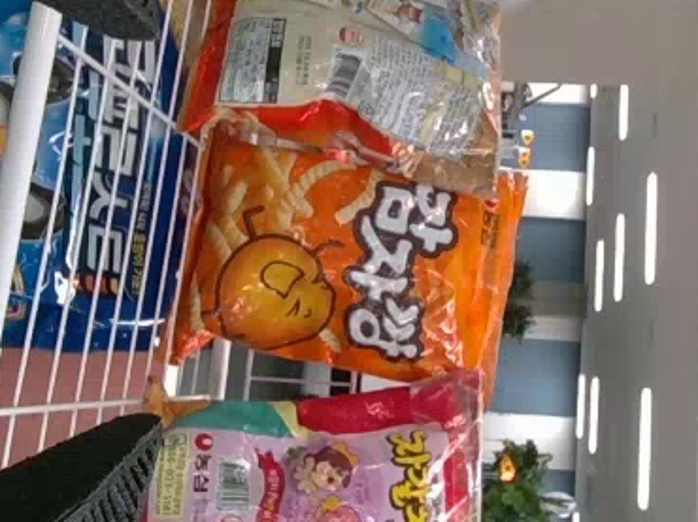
Q: how much behind point (44, 274) is point (493, 519)
Tell me briefly.
A: Taking point (44, 274) as the reference, point (493, 519) is farther away by 735.7 centimeters.
Q: Point (38, 490) vs point (349, 38): is the first one nearer the camera? Write 1 for yes and 0 for no.
A: 1
Q: How far are point (349, 38) and point (110, 72) from each other? Tell me briefly.
A: The direct distance between point (349, 38) and point (110, 72) works out to 14.7 centimeters.
